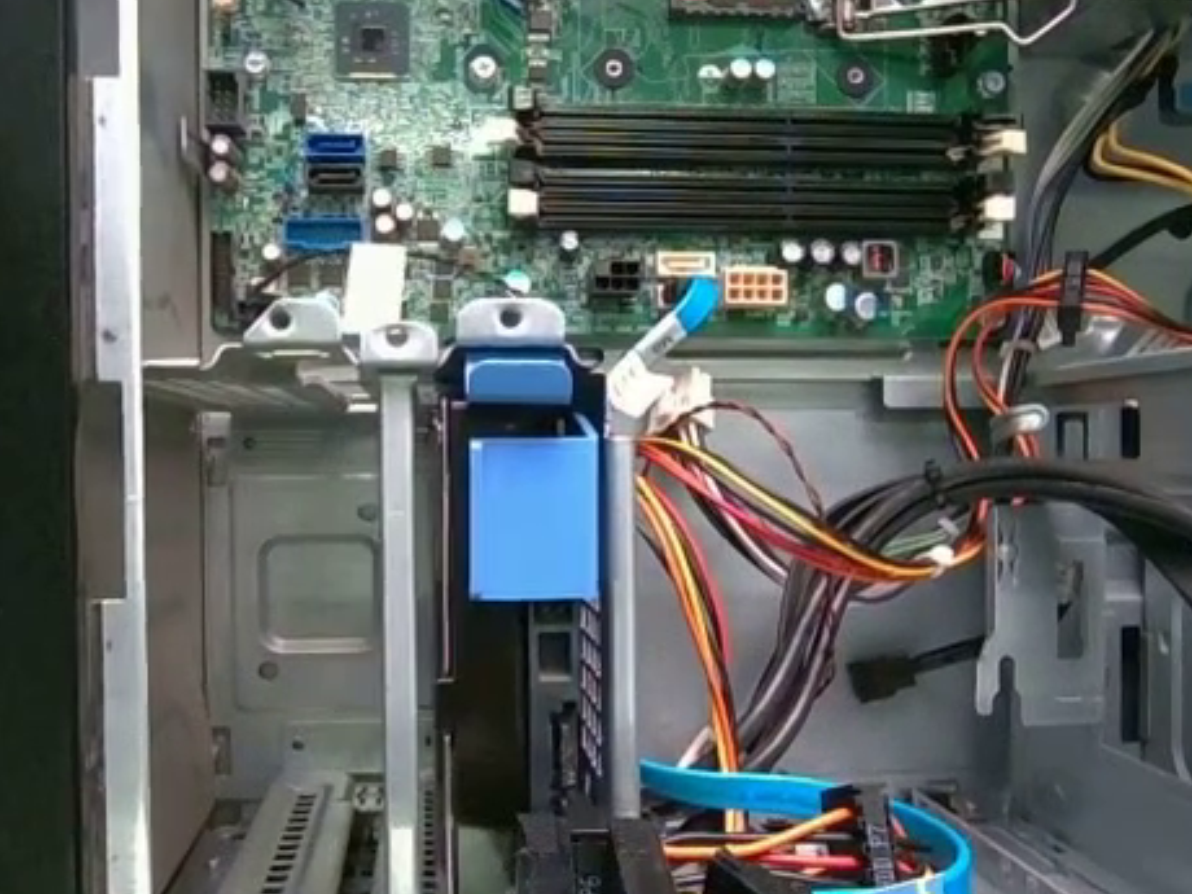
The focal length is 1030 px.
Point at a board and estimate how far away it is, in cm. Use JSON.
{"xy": [294, 47], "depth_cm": 29.8}
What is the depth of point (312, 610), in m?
0.315
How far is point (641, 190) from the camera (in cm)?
30.2
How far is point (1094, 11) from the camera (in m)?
0.296
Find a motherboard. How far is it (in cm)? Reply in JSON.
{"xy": [524, 66], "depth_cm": 30.5}
